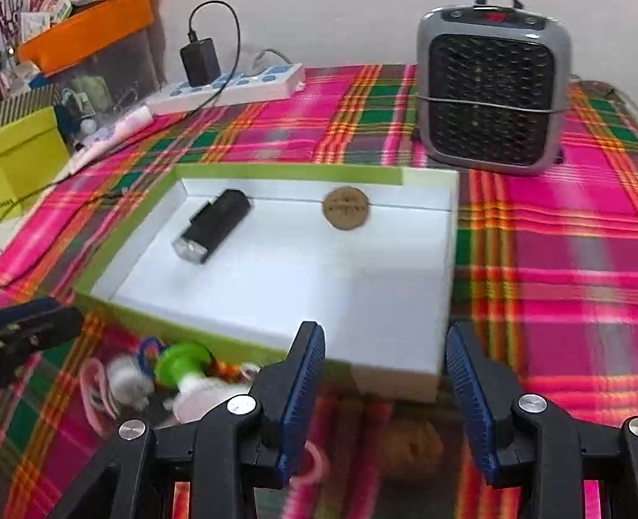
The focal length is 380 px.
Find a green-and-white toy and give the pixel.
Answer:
(183, 366)

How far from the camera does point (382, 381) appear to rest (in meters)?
0.158

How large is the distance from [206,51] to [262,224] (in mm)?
352

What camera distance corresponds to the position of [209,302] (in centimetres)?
24.1

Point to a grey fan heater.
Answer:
[493, 96]

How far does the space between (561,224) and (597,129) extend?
18.7 centimetres

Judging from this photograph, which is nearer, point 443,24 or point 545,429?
point 545,429

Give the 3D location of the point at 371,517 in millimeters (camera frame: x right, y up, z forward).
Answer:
(18, -114, 137)

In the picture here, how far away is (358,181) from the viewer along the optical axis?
261mm

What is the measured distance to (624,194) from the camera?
0.762 feet

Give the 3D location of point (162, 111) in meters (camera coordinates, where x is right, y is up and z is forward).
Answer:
(-0.250, 0.219, 0.514)

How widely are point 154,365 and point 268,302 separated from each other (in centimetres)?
8.0

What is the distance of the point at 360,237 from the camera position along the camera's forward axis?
0.253 meters

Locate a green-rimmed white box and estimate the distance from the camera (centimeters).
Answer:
[324, 292], 22.8 centimeters

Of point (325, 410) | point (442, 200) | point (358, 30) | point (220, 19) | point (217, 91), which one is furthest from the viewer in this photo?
point (220, 19)

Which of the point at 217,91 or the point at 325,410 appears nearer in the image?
the point at 325,410

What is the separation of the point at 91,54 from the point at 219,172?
0.430m

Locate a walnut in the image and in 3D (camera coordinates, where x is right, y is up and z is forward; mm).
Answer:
(409, 451), at (34, -78, 135)

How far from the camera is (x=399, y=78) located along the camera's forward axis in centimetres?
44.9

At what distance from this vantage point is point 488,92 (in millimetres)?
227

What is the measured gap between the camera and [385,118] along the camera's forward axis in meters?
0.373
